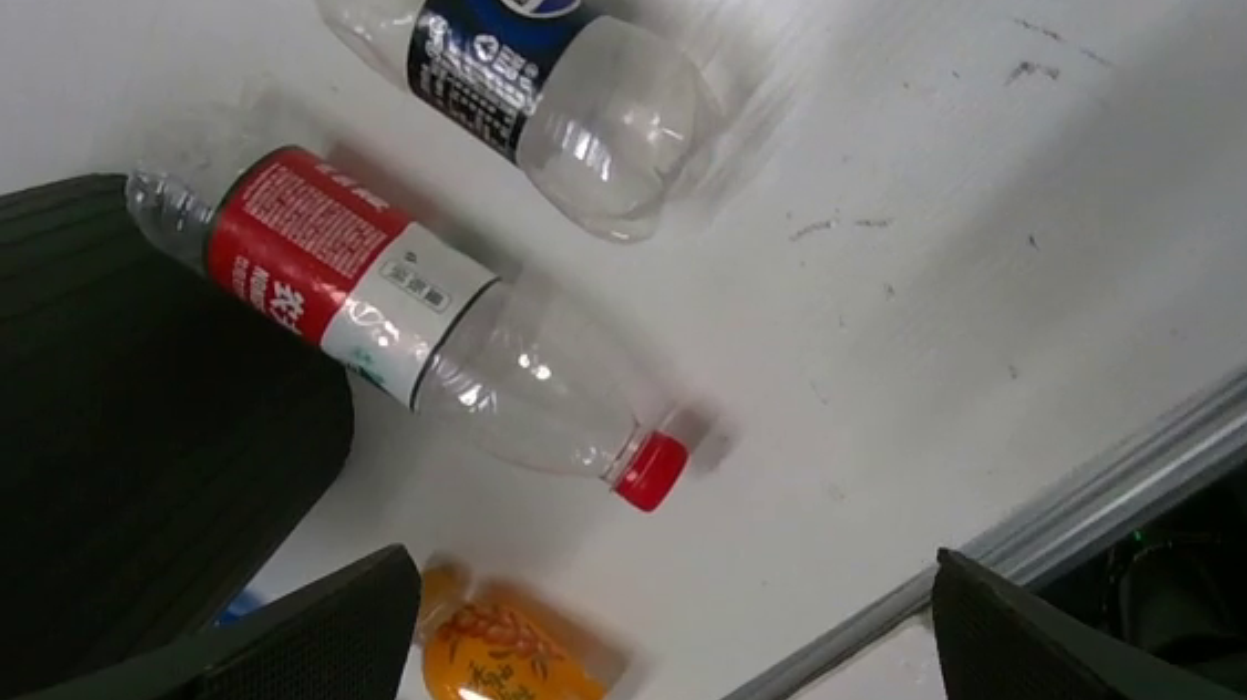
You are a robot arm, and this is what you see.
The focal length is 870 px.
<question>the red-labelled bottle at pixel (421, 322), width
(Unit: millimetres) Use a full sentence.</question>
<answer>To grasp the red-labelled bottle at pixel (421, 322), the gripper must open about 58 mm.</answer>
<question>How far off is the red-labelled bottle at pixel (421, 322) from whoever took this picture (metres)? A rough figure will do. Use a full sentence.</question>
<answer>In this image, the depth of the red-labelled bottle at pixel (421, 322) is roughly 0.31 m.</answer>
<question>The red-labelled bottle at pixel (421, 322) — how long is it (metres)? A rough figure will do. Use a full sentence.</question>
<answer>Measured end to end, the red-labelled bottle at pixel (421, 322) is approximately 0.19 m.</answer>
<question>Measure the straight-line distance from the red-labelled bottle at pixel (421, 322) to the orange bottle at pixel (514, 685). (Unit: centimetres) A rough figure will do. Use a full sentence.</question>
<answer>As the crow flies, the red-labelled bottle at pixel (421, 322) to the orange bottle at pixel (514, 685) is 20 cm.</answer>
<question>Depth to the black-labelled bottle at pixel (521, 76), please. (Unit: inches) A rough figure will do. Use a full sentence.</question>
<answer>The black-labelled bottle at pixel (521, 76) appears at a camera distance of 10 in.</answer>
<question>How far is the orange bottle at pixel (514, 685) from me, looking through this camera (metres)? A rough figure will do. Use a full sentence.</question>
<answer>The orange bottle at pixel (514, 685) appears at a camera distance of 0.43 m.</answer>
